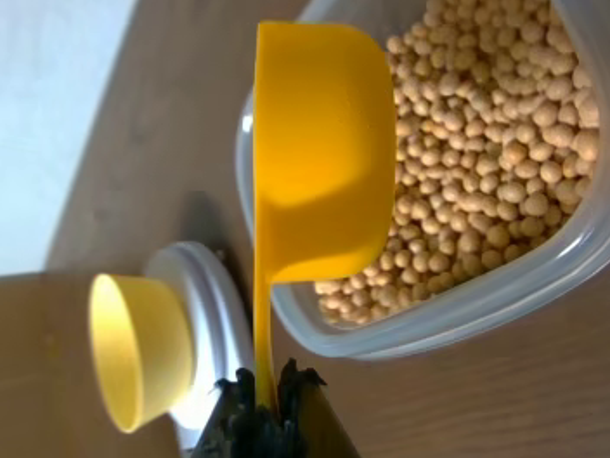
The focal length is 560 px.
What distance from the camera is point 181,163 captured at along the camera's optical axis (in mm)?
487

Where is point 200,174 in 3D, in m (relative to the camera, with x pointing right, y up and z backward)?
(-0.086, 0.045, -0.455)

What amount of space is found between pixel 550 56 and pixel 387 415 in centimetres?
19.7

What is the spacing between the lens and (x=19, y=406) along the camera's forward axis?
3.436ft

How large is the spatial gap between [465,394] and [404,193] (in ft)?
0.335

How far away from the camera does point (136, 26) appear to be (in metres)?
0.555

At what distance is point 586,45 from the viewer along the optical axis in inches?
4.88

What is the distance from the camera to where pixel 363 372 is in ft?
1.016

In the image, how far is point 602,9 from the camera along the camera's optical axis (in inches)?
4.79

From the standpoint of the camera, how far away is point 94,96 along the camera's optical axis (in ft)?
2.181

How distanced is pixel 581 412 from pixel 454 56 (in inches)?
5.28

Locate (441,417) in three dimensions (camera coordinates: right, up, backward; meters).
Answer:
(0.062, -0.087, -0.267)

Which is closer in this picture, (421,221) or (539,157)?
(539,157)

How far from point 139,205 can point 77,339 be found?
0.435m

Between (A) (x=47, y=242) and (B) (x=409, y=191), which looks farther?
(A) (x=47, y=242)

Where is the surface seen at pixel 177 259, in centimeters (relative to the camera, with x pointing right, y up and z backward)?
(-9.7, -2.3, -42.1)

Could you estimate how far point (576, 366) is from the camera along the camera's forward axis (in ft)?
0.691

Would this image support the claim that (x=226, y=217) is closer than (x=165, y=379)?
No

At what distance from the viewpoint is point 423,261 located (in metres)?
0.195

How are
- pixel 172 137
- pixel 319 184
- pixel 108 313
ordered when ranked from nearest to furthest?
pixel 319 184 → pixel 108 313 → pixel 172 137

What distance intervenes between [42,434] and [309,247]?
114.3cm

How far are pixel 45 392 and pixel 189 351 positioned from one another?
33.23 inches

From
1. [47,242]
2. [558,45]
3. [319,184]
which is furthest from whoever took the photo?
[47,242]
